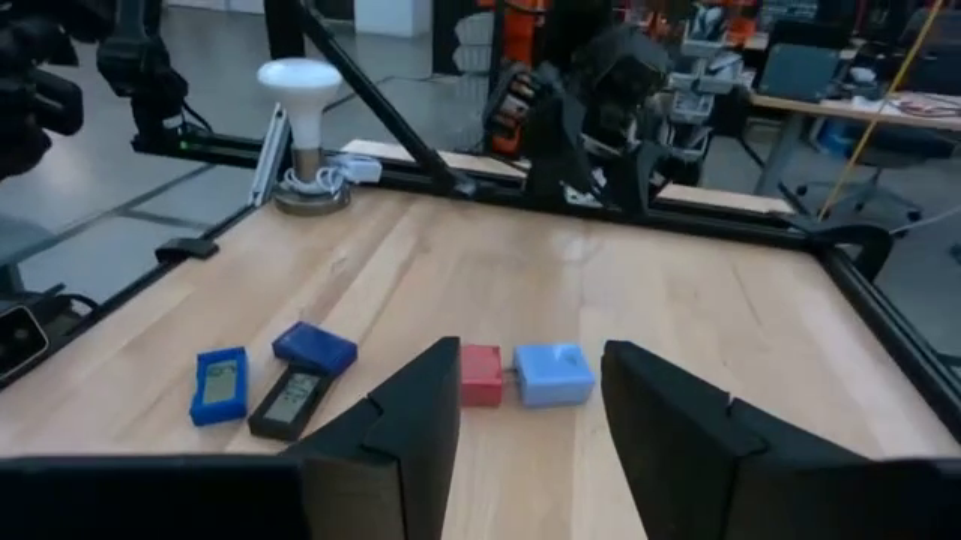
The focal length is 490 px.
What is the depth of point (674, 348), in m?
0.452
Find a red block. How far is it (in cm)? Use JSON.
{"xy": [481, 374], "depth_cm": 37.0}
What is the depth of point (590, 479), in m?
0.330
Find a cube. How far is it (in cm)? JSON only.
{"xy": [554, 374], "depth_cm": 37.6}
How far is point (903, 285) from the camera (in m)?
2.258
